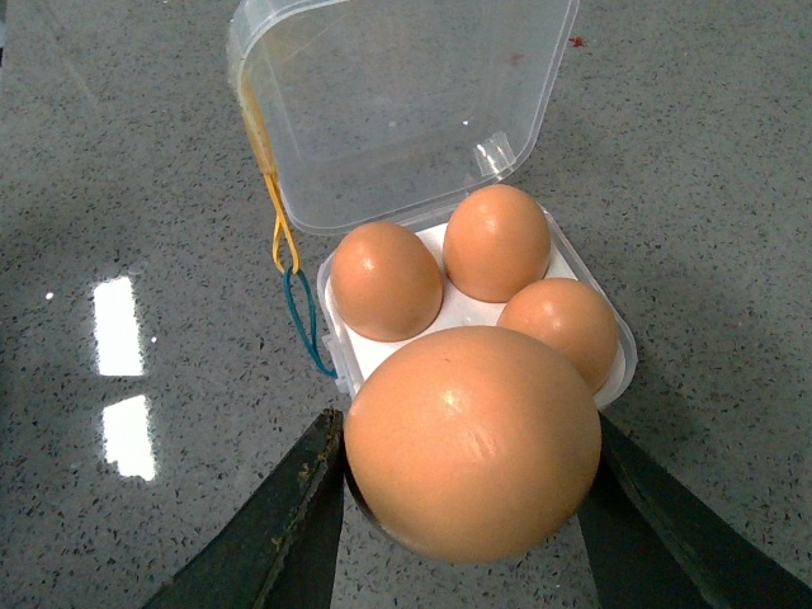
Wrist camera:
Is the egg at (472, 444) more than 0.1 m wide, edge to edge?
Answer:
No
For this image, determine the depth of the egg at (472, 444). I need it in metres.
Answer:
0.073 m
